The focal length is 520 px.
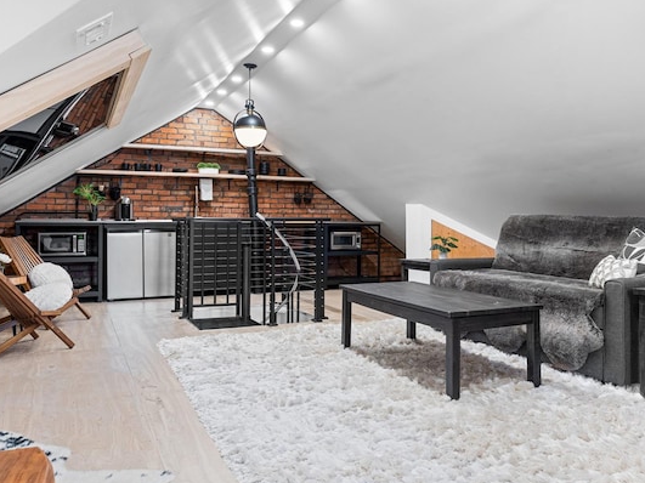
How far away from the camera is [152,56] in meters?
2.92

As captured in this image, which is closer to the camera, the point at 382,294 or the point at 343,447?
the point at 343,447

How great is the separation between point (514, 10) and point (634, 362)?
2.09m

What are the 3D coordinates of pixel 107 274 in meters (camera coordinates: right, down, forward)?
(-2.48, 0.38, 5.96)

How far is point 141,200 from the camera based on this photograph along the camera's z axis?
22.6 ft

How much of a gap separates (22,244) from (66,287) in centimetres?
148

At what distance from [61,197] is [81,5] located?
5.57 meters

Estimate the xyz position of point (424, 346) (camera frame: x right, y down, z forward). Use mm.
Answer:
(742, 764, 3789)

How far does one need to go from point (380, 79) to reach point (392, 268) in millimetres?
4144

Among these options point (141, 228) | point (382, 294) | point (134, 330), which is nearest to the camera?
point (382, 294)

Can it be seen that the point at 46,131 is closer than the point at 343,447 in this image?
No

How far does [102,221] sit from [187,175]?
1.37 meters

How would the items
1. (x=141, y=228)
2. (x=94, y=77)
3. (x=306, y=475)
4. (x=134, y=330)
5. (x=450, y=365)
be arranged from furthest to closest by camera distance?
(x=141, y=228), (x=134, y=330), (x=450, y=365), (x=94, y=77), (x=306, y=475)

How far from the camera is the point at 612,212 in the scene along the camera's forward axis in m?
4.43

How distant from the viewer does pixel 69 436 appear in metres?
2.23

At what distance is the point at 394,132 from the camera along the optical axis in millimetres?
5020

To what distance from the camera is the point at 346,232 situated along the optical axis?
288 inches

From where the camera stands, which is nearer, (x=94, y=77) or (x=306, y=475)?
(x=306, y=475)

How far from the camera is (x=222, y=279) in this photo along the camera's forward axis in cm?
632

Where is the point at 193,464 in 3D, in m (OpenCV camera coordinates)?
(-0.50, 0.86, 2.00)

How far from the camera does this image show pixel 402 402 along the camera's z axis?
103 inches

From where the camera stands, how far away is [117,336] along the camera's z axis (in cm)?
417

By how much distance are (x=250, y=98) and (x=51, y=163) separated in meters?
2.59
